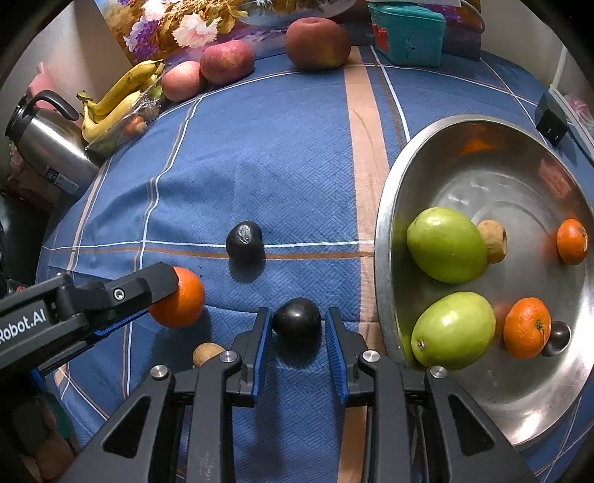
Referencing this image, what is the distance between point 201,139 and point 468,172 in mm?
253

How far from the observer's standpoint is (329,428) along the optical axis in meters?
0.11

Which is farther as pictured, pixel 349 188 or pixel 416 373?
pixel 349 188

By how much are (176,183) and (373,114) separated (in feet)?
0.63

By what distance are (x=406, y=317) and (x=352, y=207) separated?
76 mm

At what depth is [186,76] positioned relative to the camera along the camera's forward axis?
0.732ft

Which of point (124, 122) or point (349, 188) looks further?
point (124, 122)

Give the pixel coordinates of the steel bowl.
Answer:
(482, 178)

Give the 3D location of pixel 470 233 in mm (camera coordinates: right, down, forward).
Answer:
(89, -11, 90)

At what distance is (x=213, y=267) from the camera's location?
158 mm

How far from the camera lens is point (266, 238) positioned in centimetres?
15.3

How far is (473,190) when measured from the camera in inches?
4.92

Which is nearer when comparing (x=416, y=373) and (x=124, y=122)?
(x=416, y=373)

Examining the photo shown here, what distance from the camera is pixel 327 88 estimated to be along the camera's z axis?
18.3 cm

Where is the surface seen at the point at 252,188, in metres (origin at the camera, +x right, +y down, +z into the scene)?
(-0.033, -0.050, 0.165)

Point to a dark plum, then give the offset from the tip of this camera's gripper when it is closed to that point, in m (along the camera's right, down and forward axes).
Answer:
(297, 320), offset (-0.001, -0.002, -0.012)

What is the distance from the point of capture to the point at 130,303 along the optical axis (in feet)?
0.28

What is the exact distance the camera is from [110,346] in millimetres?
166

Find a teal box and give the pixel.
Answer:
[408, 33]

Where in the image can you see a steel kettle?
(44,148)

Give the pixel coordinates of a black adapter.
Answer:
[551,119]

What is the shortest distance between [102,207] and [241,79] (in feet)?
0.88
